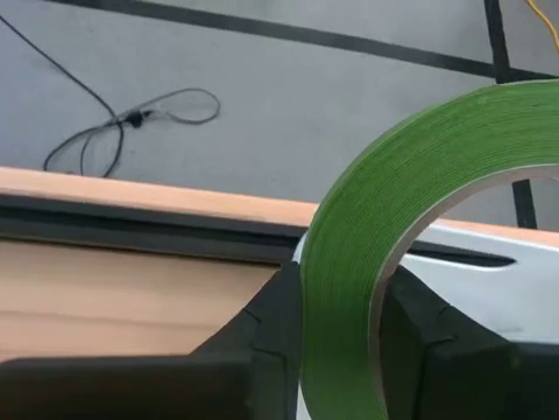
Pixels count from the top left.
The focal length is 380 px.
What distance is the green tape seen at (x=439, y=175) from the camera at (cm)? around 7.9 centimetres
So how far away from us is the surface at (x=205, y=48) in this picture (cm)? around 129.7 centimetres
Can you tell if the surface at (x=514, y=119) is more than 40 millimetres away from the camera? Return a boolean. true
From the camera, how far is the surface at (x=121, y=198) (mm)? around 202 millimetres
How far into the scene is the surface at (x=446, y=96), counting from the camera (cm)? around 133.8 centimetres
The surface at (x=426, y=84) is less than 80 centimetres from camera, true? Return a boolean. false
